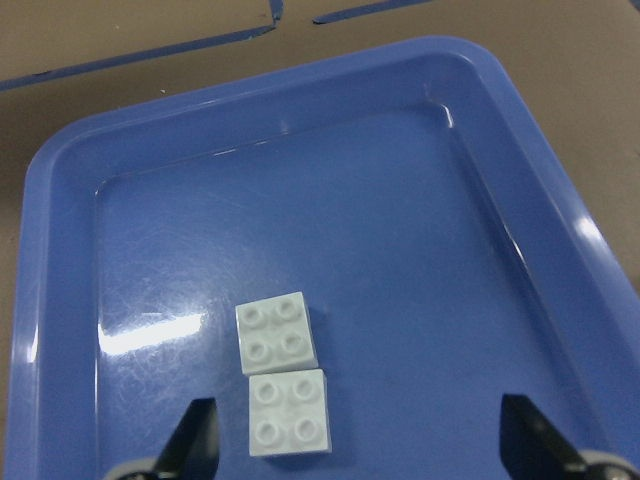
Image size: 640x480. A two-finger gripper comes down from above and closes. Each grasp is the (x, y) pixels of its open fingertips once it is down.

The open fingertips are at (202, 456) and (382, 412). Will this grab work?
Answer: Yes

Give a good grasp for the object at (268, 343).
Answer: [[225, 388], [346, 364]]

